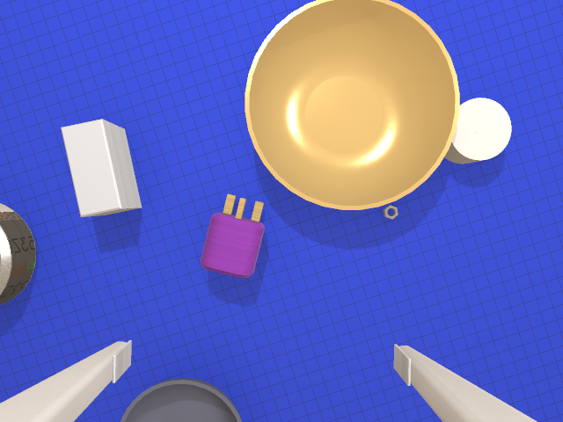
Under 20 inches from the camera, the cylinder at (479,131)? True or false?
True.

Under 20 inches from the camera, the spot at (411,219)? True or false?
True.

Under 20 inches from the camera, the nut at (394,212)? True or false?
True.

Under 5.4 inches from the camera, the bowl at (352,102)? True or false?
False.

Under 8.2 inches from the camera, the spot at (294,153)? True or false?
False.

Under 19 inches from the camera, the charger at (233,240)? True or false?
True.

